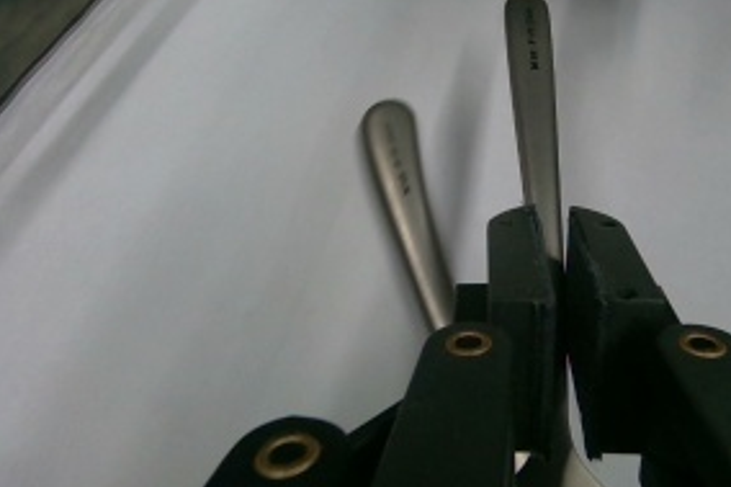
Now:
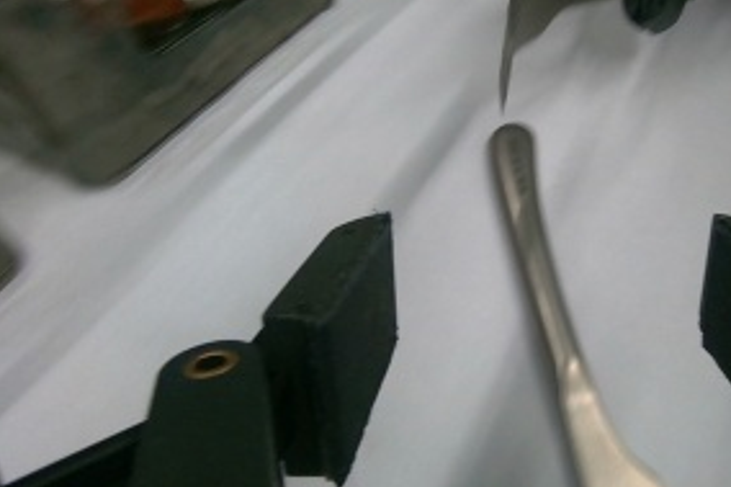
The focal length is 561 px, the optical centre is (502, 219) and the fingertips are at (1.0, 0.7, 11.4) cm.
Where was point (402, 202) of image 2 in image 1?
[261, 225]
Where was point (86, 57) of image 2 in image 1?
out of view
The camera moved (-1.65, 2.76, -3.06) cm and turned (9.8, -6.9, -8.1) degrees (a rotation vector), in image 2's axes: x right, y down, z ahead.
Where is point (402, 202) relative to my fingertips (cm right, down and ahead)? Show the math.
In image 1: (261, 225)
Lens distortion: small
Without the rotation = (261, 225) rotated by (-9.8, 6.9, 8.1) degrees = (330, 291)
Parallax in y = 291 − 202 = 89 px
Pixels from centre = 291 − 219 = 72 px
Depth = (focal length × move down − pixels from centre × move ahead) / parallax = (561 × 2.76 − 72 × (-3.06)) / 89 = (1548.36 − (-220.32)) / 89 = 1768.68 / 89 = 19.9 cm
Right of the camera = (x − centre x) × depth / focal length = (402 − 502) × 19.9 / 561 = -3.5 cm
Down from the camera = (y − centre y) × depth / focal length = (202 − 219) × 19.9 / 561 = -0.6 cm
From the fingertips = (right, down, depth) − fingertips = (-3.5, -0.6, 19.9) − (1.0, 0.7, 11.4) = (-4.5, -1.3, 8.5) cm
Between the fingers? no
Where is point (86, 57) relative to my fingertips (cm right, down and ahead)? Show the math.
In image 1: out of view, so can't triangulate
Depth ≈ 16.4 cm
Right of the camera ≈ -12.3 cm
Down from the camera ≈ -4.8 cm
From the fingertips = (right, down, depth) − fingertips = (-12.3, -4.8, 16.4) − (1.0, 0.7, 11.4) = (-13.3, -5.5, 5.0) cm
Between the fingers? no
